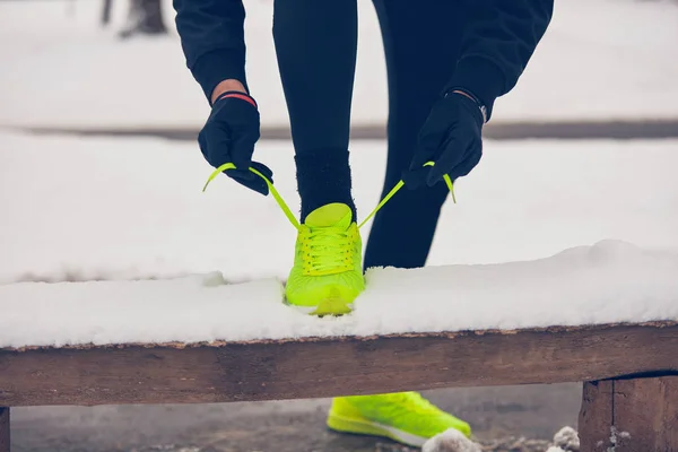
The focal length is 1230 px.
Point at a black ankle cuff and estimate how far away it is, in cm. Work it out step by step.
Pixel: (323, 180)
Edges: (320, 149), (327, 203)
Apparent span = √((327 − 320)² + (203 − 149)²) = 54 px
Real span ≈ 8.9 cm
Distance from the camera = focal length × real span ÷ apparent span = 1230 × 8.9 ÷ 54 = 202.7 cm
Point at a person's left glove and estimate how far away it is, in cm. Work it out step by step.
Pixel: (234, 139)
Edges: (222, 94), (249, 188)
Apparent span = √((249 − 222)² + (188 − 94)²) = 98 px
Real span ≈ 15.6 cm
Distance from the camera = focal length × real span ÷ apparent span = 1230 × 15.6 ÷ 98 = 195.8 cm
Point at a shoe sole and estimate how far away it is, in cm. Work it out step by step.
Pixel: (373, 429)
Edges: (328, 419), (425, 441)
Apparent span = √((425 − 328)² + (441 − 419)²) = 99 px
Real span ≈ 19.1 cm
Distance from the camera = focal length × real span ÷ apparent span = 1230 × 19.1 ÷ 99 = 237.3 cm
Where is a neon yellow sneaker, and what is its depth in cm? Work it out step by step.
Pixel: (392, 417)
Edges: (330, 411), (470, 427)
Apparent span = √((470 − 330)² + (427 − 411)²) = 141 px
Real span ≈ 26.7 cm
Distance from the camera = focal length × real span ÷ apparent span = 1230 × 26.7 ÷ 141 = 232.9 cm
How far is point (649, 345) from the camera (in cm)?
194.1
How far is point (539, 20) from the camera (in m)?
2.084
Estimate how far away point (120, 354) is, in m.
1.893
